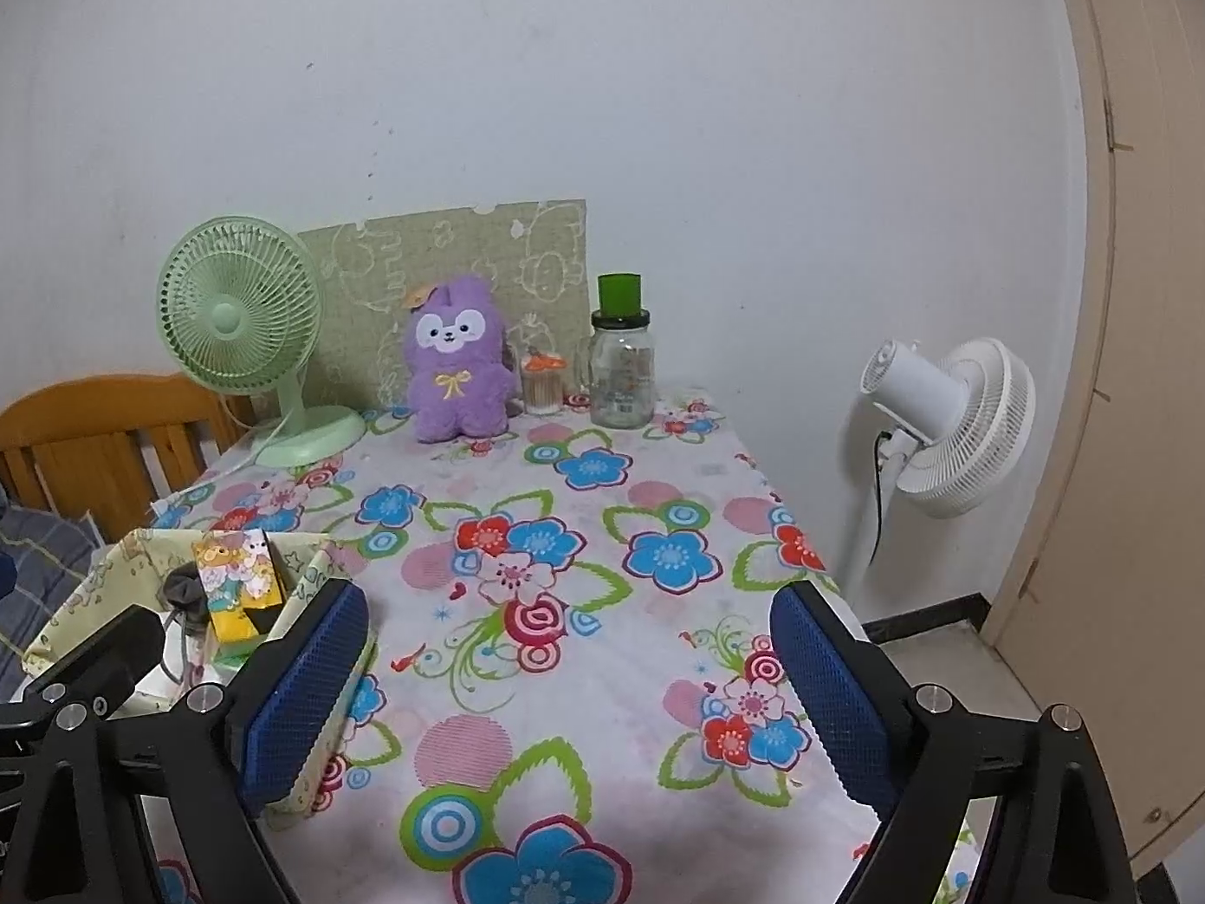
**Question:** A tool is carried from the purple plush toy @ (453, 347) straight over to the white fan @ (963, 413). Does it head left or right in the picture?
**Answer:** right

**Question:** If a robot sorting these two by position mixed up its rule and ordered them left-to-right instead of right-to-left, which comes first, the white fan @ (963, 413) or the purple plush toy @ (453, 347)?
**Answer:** the purple plush toy

